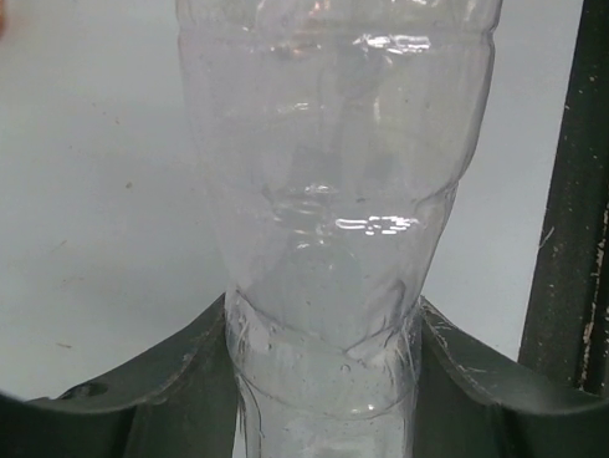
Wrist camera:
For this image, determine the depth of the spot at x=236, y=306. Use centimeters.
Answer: Its depth is about 12.4 centimeters.
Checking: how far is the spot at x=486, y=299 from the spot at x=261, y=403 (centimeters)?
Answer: Roughly 14.9 centimeters in a straight line.
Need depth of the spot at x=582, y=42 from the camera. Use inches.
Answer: Roughly 11.0 inches from the viewpoint.
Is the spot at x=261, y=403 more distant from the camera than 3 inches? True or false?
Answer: True.
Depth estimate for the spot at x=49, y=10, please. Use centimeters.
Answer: The depth is 43.1 centimeters.
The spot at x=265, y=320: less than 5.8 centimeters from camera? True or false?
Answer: False.
